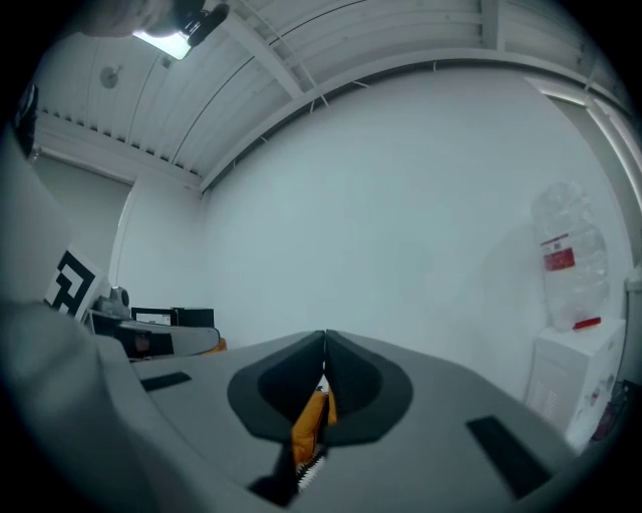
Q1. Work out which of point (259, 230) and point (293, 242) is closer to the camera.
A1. point (293, 242)

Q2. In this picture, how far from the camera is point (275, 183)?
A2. 108.1 centimetres

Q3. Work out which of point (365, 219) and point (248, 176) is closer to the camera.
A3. point (365, 219)

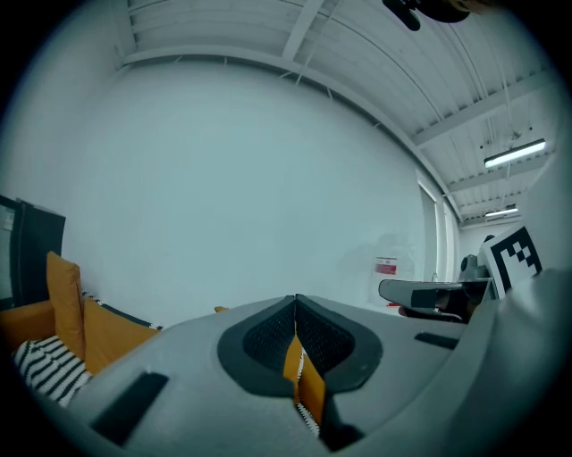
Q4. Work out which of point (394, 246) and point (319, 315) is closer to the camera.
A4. point (319, 315)

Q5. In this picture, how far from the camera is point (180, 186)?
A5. 55.9 centimetres

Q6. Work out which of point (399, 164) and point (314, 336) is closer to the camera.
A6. point (314, 336)

